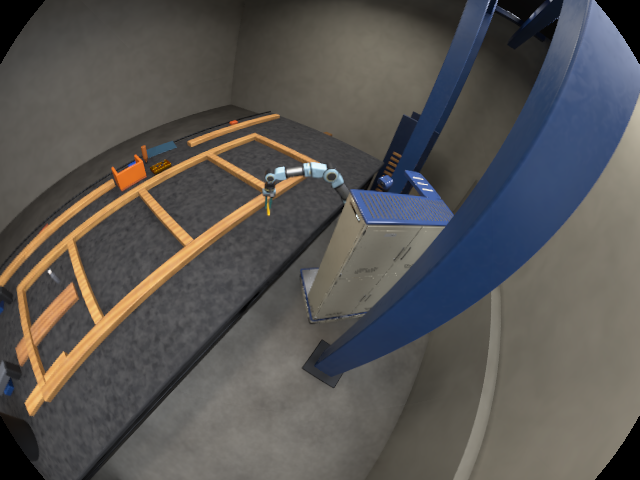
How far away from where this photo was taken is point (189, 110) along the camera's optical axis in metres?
4.75

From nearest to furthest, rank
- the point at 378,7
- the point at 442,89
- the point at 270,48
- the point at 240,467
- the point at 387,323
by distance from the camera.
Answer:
the point at 387,323
the point at 240,467
the point at 442,89
the point at 378,7
the point at 270,48

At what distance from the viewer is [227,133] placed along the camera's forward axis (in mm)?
2581

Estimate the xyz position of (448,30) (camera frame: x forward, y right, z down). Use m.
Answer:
(2.199, 2.362, -3.850)

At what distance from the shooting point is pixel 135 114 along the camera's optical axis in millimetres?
3375

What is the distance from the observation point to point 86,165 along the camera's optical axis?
8.864ft

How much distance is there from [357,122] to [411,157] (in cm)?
281.0

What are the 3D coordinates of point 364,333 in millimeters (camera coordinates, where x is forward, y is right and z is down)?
(966, 211, 444)

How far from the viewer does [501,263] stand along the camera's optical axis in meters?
0.43

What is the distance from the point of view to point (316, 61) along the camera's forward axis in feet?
12.83

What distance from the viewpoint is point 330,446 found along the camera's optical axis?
4.306 ft

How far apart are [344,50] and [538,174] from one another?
5.07 metres

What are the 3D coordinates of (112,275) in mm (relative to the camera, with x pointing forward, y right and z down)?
(1033, -1446, 247)

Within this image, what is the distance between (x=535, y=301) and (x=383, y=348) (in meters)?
1.34

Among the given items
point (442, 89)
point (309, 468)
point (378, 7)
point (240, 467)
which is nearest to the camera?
point (240, 467)

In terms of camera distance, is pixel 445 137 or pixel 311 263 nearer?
pixel 311 263

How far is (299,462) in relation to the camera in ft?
3.82

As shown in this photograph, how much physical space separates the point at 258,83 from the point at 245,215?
5529 mm

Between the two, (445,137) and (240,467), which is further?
(445,137)

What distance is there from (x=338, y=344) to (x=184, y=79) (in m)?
6.70

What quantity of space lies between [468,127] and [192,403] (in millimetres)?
5689

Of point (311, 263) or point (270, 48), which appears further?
point (270, 48)

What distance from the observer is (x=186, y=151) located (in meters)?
2.13
